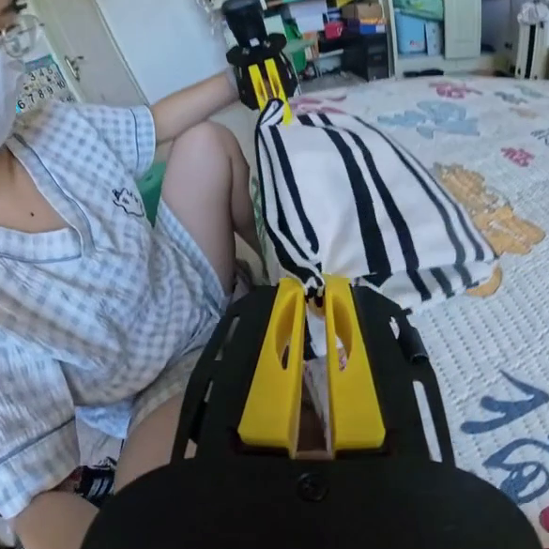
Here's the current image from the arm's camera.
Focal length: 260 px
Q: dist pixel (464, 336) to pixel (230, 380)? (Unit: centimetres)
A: 22.8
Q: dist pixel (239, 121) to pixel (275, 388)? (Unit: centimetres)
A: 241.4
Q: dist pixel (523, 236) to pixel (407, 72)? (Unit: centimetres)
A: 259.7
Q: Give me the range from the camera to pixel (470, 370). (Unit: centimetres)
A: 17.9
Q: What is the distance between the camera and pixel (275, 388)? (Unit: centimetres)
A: 7.0
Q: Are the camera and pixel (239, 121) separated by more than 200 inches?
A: No
